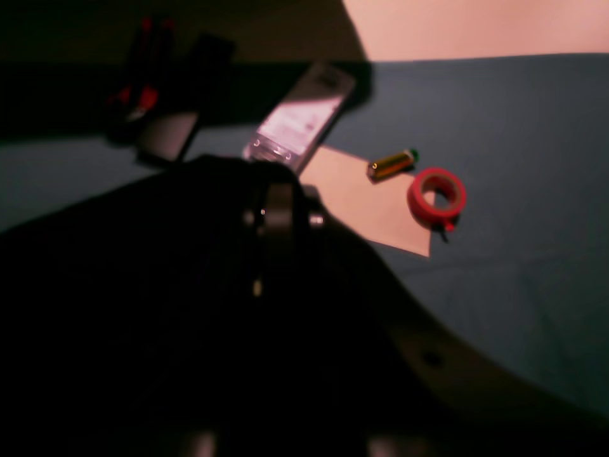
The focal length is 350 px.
### Taking min over x of the image's centre point and the tape roll at [433, 179], which would be picked, the object or the centre?
the centre

### Which half of the photo would you search to find the tape roll at [433, 179], right or left?
right

